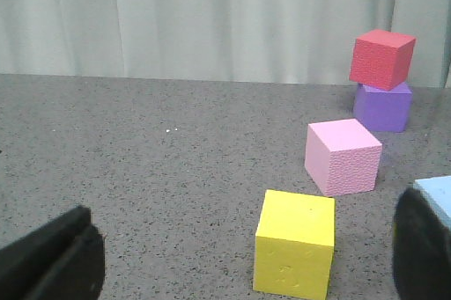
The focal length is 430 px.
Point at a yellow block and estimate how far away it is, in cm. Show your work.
Position in the image: (294, 252)
Opposite edges: (287, 294), (301, 194)
Size in the image = sqrt((301 - 287)^2 + (294 - 194)^2) = 101 px
Physical size: about 8.2 cm
Distance = focal length * physical size / size in the image = 430 * 8.2 / 101 = 34.9 cm
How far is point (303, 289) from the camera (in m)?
0.349
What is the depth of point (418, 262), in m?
0.091
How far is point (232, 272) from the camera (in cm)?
37.7
